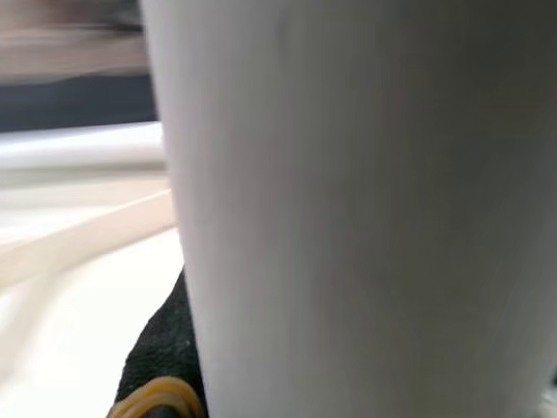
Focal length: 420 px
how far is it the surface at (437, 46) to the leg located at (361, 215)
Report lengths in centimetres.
1.8
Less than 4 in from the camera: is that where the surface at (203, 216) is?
Yep.
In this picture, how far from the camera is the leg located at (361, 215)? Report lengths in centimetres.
4.5
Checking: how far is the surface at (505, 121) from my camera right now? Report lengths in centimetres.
4.1
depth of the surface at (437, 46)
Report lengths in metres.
0.038
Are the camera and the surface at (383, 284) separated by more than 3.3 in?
Nope.
